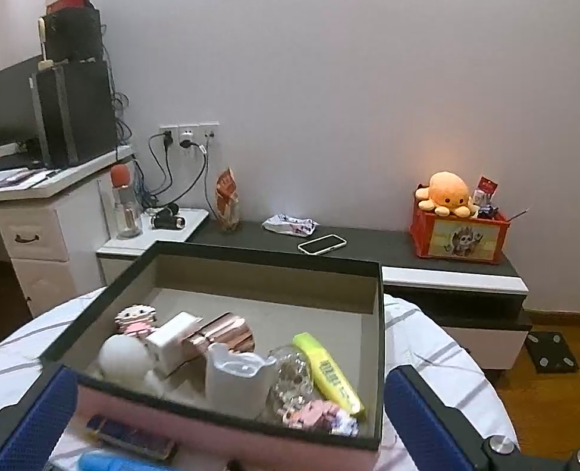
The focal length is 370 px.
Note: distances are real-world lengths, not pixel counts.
Q: Compute the norm of the vector from pixel (90, 238) to pixel (460, 426). Roughly is fine.
A: Around 50 inches.
Q: Would you say pixel (344, 309) sits under 10 inches away from the camera? Answer yes or no.
A: no
Q: Checking: how far is pixel (356, 280) from my camera right now? Roughly is fine.
A: 16 inches or so.
Q: From the camera's viewpoint, is pixel (90, 238) closer in than pixel (460, 426)? Answer yes or no.
A: no
Q: Who's farther from the camera here, pixel (338, 322) or pixel (534, 276)?
A: The more distant is pixel (534, 276).
